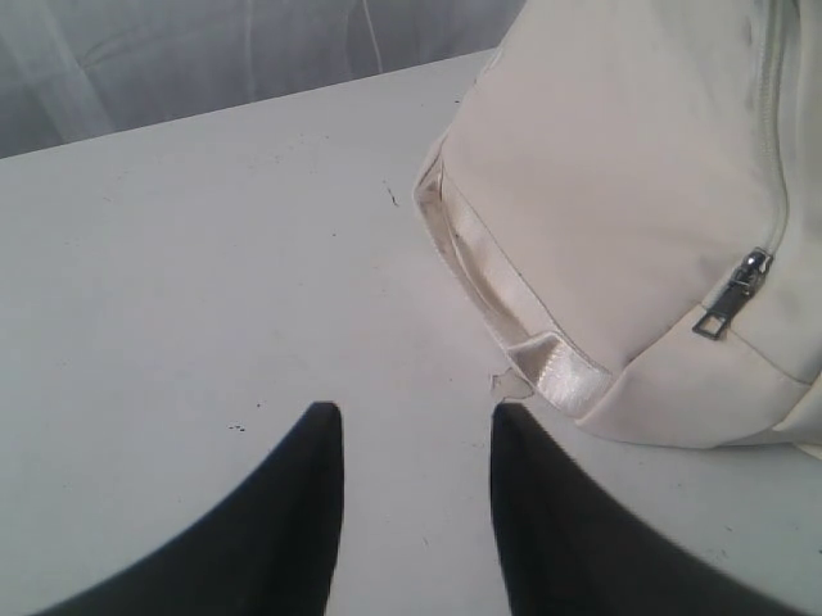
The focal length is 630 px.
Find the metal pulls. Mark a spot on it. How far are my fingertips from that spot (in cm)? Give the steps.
Where the fingertips would meet: pixel (417, 447), depth ≈ 12.0 cm
Metal pulls: pixel (735, 293), depth ≈ 24.6 cm
Forward = object depth - fingertip depth = 24.6 - 12.0 = 12.6 cm
Right of the fingertips ≈ 12.4 cm
Down from the fingertips ≈ -2.7 cm
Distance = sqrt(forward^2 + right^2 + down^2) = sqrt(12.6^2 + 12.4^2 + (-2.7)^2) = 17.9 cm
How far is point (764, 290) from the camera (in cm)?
23.8
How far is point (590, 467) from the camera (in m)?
0.091
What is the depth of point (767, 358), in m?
0.230
